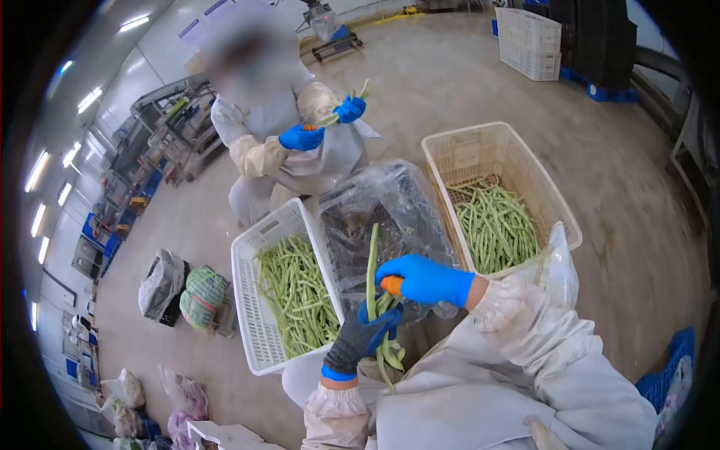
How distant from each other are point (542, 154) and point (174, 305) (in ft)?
10.038

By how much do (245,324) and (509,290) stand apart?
2.804 feet

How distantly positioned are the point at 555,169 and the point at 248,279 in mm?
1789

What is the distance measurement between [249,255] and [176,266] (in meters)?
0.973

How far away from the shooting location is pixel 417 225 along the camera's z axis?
82.0 centimetres

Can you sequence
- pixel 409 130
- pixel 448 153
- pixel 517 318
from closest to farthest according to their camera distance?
pixel 517 318
pixel 448 153
pixel 409 130

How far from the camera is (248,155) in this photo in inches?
28.11

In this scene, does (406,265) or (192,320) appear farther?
(192,320)

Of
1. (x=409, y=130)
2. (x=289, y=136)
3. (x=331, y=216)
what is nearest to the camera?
(x=289, y=136)

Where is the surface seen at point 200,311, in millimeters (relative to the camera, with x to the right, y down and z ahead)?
(-904, 382, 903)

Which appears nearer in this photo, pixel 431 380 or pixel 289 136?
pixel 431 380

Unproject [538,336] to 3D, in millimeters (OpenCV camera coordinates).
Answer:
(206, 126, 218)

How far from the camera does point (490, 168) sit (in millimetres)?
1055

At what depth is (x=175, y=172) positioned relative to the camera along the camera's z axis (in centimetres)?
267.8

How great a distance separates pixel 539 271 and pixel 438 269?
0.260m

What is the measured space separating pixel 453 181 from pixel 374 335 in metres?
0.964

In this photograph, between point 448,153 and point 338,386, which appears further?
point 448,153

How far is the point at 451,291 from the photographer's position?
0.285 meters

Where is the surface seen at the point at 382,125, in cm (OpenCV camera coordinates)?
(5.2, -82.5, 157.6)

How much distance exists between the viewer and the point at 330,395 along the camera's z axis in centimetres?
28.5

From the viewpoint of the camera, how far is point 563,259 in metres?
0.360

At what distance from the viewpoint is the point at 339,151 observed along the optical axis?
36.71 inches

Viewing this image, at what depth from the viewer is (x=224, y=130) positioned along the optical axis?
0.664 metres
